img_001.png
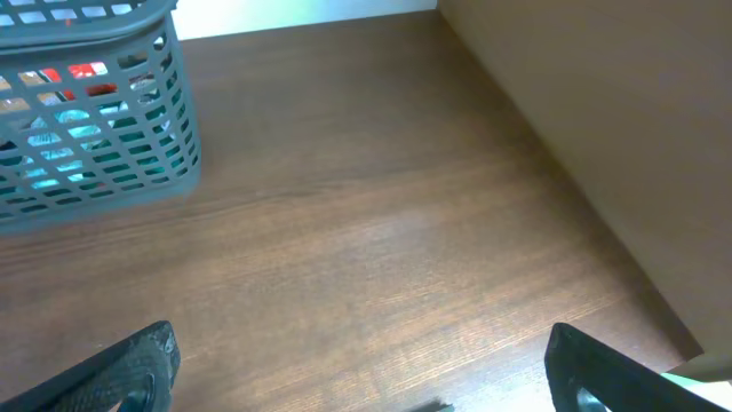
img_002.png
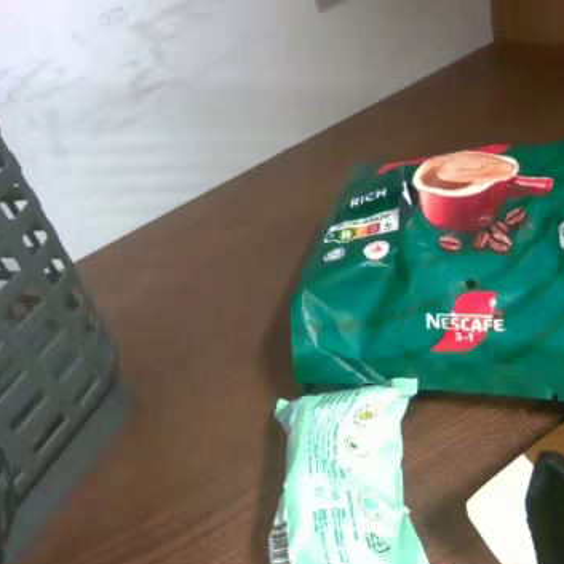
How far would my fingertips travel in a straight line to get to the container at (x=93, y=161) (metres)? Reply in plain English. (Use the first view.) The distance separating the container at (x=93, y=161) from the fingertips is 0.439m.
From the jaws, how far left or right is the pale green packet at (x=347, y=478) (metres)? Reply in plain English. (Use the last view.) Laterally, the pale green packet at (x=347, y=478) lies away from the gripper tips by 0.033m right.
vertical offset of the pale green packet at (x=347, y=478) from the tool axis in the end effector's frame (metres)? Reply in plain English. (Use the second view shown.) In the gripper frame, the vertical correction needed to align with the pale green packet at (x=347, y=478) is 0.102m down.
